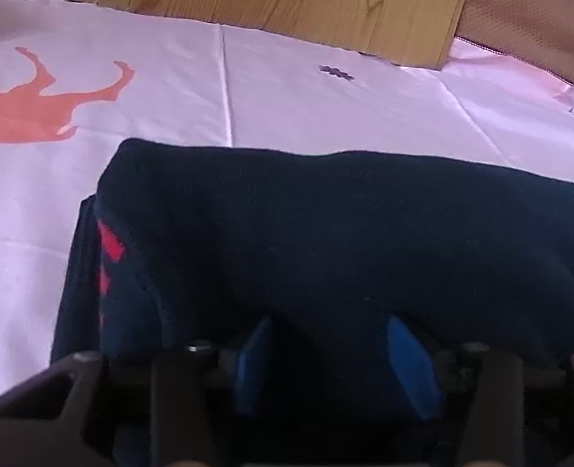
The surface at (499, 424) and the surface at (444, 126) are 39.1 cm apart.
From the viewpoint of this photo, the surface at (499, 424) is 6.8 cm away.
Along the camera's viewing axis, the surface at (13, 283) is 17.0 cm out.
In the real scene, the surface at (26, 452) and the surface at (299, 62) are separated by 43.5 cm, point to point.
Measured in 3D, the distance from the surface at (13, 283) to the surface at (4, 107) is 13.5 cm.
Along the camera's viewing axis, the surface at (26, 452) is 6.2 cm out.
